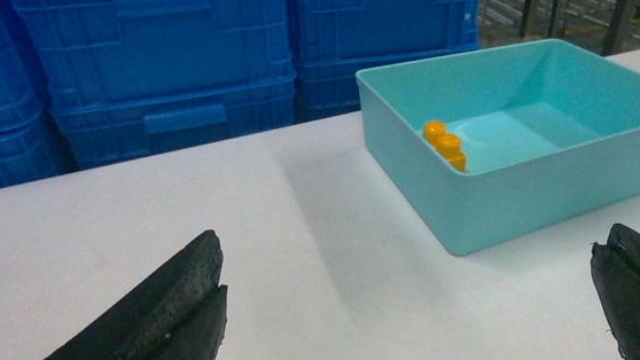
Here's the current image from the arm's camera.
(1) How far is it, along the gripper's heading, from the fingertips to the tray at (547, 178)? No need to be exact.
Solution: 25 cm from the fingertips.
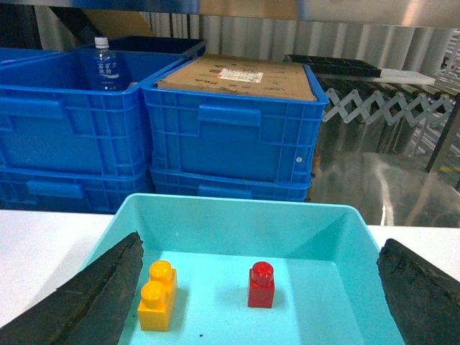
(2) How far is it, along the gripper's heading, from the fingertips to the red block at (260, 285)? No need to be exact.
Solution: 16 cm from the fingertips.
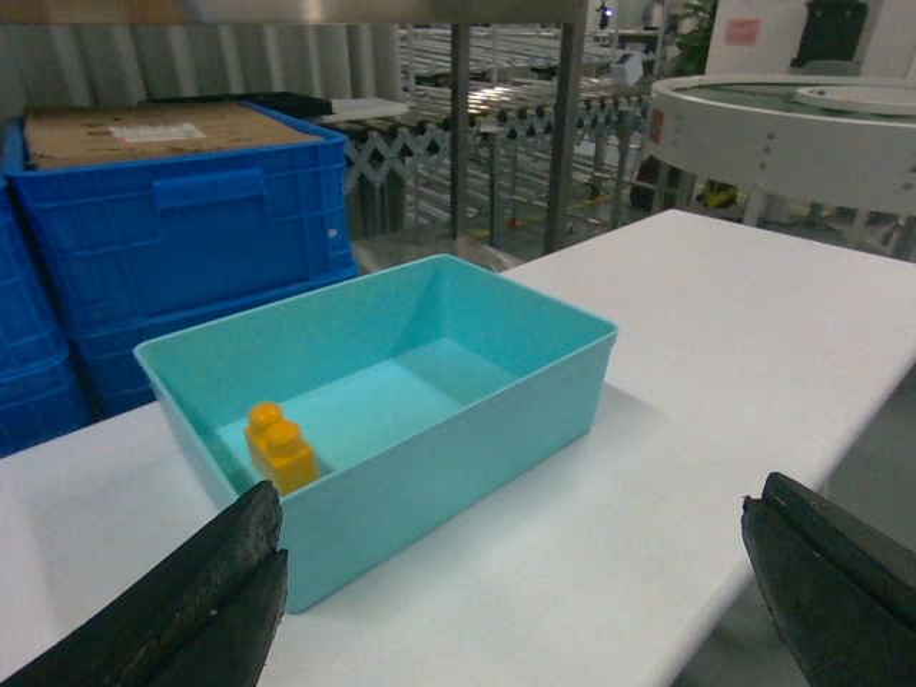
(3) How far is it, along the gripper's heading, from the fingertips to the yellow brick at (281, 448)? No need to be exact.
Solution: 25 cm from the fingertips.
